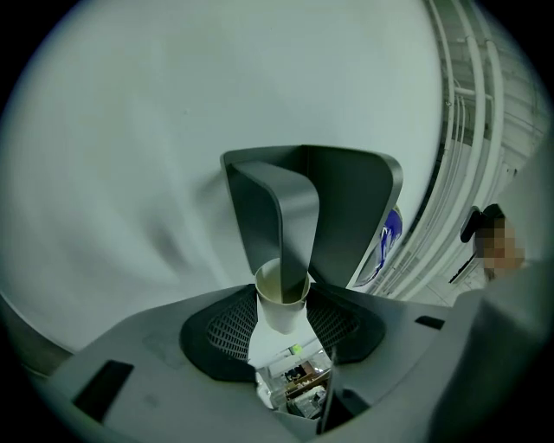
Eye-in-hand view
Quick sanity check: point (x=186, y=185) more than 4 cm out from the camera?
yes
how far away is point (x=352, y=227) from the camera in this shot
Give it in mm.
93 mm
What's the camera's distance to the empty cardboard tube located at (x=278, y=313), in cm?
9 cm
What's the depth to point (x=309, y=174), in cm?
13 cm
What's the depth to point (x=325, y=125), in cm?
12 cm
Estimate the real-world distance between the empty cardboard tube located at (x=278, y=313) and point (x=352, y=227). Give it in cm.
9 cm
